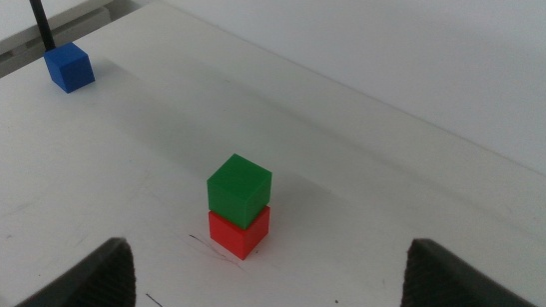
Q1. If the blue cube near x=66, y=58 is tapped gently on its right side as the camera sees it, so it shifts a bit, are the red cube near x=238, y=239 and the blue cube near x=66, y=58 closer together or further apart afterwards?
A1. further apart

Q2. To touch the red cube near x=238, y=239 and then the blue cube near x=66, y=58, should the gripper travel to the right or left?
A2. left

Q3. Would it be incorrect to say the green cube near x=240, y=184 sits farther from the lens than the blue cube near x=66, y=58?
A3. yes

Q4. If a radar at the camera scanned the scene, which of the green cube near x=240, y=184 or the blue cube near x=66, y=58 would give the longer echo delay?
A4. the blue cube

